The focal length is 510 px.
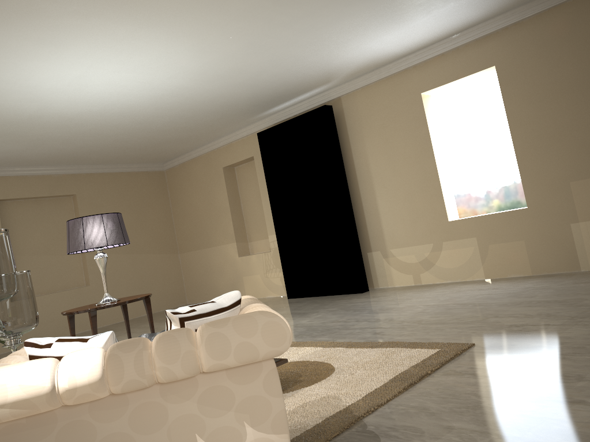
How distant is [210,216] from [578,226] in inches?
199

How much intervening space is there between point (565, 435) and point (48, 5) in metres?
3.32

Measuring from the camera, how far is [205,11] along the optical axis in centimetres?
343

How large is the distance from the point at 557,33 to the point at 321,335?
3.20 metres

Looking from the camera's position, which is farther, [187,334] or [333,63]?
[333,63]

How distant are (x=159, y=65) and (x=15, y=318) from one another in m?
2.63

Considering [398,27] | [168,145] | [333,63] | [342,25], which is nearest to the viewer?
[342,25]

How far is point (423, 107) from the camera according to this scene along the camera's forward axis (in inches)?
204

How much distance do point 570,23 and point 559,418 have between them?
3677 mm

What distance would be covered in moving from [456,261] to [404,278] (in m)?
0.64

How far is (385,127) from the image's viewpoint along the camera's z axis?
551 cm

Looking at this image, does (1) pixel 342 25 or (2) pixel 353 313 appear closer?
(1) pixel 342 25

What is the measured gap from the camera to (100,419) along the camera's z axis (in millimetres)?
1322

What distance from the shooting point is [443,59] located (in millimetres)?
4973

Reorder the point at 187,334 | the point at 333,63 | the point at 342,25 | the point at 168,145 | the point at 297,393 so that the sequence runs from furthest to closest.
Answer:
the point at 168,145
the point at 333,63
the point at 342,25
the point at 297,393
the point at 187,334

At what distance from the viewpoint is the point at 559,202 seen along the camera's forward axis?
4409mm

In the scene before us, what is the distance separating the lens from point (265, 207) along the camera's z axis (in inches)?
273

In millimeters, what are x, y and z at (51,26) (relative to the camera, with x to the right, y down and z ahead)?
(-1577, -1262, 3245)

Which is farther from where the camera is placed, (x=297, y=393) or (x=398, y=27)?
(x=398, y=27)

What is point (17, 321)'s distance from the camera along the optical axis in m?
2.28

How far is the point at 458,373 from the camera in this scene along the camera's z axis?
2.33 meters

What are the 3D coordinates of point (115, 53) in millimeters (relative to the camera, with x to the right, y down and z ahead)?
(-1370, -1281, 3836)

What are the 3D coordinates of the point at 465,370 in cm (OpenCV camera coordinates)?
(77, 68, 235)
